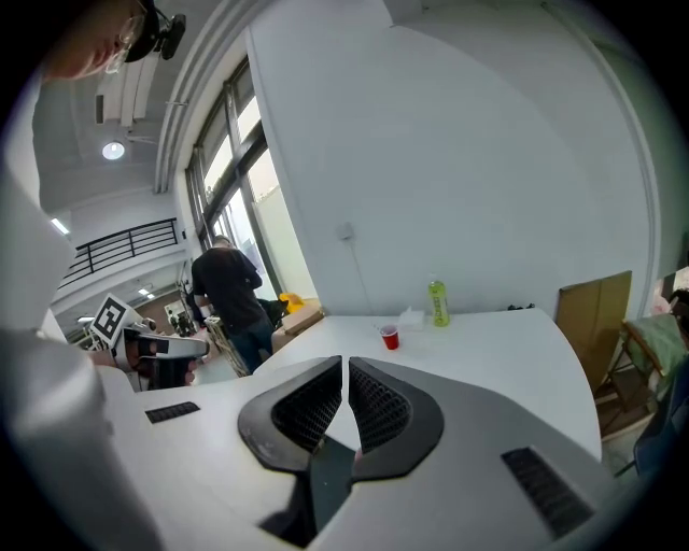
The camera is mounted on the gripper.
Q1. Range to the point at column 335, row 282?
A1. 104.9 centimetres

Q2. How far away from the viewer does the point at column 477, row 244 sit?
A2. 61.2 centimetres

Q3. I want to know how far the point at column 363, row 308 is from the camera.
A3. 101.2 centimetres

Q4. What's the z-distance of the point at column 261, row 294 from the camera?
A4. 206.1 centimetres

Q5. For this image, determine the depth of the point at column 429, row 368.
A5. 43.0 centimetres

